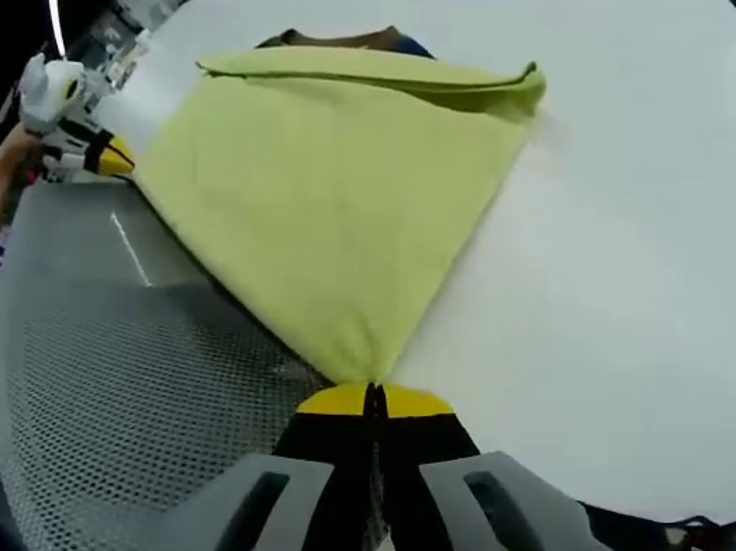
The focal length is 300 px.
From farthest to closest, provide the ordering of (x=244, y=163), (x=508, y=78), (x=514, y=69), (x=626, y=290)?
(x=244, y=163) > (x=514, y=69) > (x=508, y=78) > (x=626, y=290)

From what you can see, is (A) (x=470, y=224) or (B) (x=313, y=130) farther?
(B) (x=313, y=130)

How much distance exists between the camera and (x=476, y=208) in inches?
4.88

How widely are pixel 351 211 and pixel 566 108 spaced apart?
13.7cm

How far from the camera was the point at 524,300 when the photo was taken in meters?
0.11

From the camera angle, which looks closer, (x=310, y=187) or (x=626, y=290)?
(x=626, y=290)

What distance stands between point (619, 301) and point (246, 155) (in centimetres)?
23.4

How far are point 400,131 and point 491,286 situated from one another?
0.09 metres

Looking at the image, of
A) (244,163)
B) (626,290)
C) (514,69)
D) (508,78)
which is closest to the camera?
(626,290)

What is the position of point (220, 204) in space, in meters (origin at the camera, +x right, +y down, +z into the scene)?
(-0.099, -0.046, 0.177)

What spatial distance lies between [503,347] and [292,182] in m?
0.14

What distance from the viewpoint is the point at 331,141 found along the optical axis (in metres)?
0.16

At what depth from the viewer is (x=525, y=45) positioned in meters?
0.14

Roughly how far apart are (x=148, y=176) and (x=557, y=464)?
1.248ft

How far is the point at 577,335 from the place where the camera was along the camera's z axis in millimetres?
102

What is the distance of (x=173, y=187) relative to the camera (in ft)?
0.68

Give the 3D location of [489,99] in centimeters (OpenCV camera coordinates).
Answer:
(6.5, -9.4, 13.0)

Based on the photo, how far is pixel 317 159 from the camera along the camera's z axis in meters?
0.16

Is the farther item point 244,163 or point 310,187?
point 244,163

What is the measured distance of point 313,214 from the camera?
0.15 meters

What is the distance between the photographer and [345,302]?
0.424 ft

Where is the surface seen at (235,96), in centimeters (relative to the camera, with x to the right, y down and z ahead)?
(-12.4, -16.2, 21.9)

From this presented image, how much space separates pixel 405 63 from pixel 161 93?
45.2 centimetres
